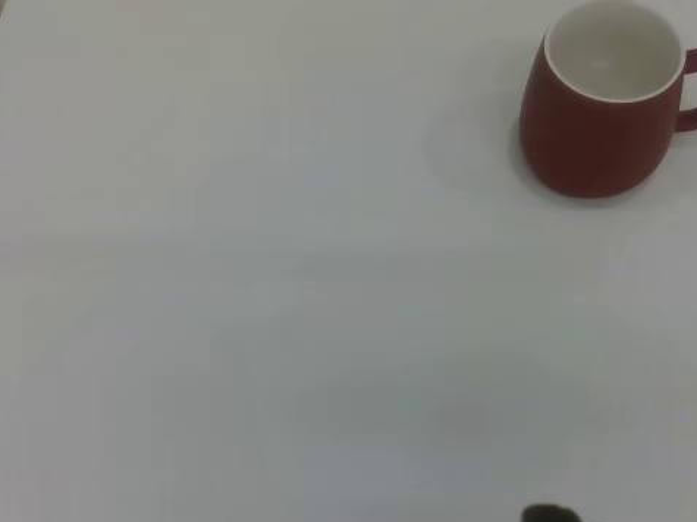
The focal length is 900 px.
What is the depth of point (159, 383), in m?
0.52
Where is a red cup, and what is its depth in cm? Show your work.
Pixel: (600, 106)
Edges: (536, 60), (670, 140)
Apparent span = √((670 - 536)² + (140 - 60)²) = 156 px
Real span ≈ 9.1 cm
Distance from the camera = focal length · real span / apparent span = 900 · 9.1 / 156 = 52.5 cm
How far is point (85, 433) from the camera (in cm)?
50.6
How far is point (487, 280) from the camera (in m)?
0.54
